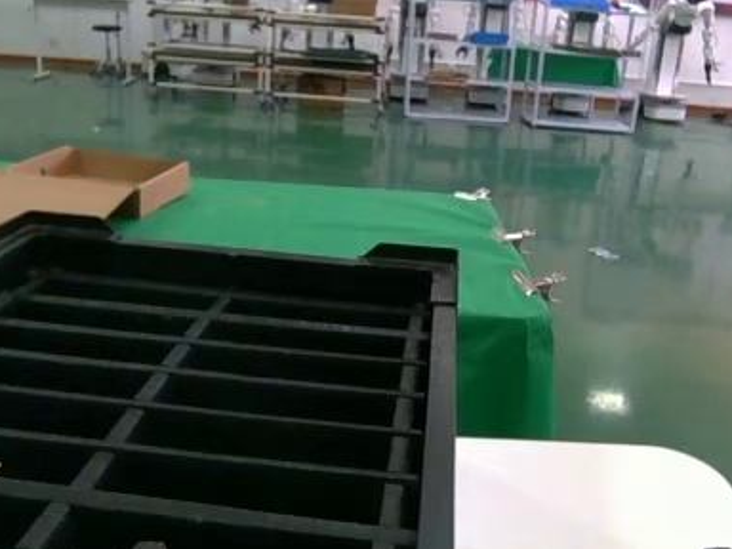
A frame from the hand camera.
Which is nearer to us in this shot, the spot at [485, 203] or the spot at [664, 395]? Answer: The spot at [485, 203].
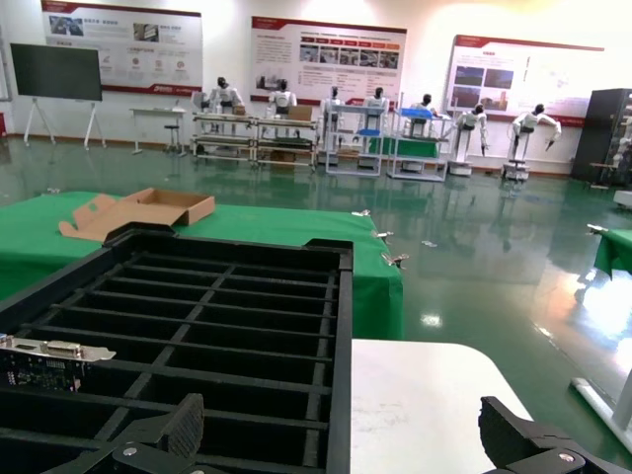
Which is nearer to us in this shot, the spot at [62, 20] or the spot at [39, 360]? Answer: The spot at [39, 360].
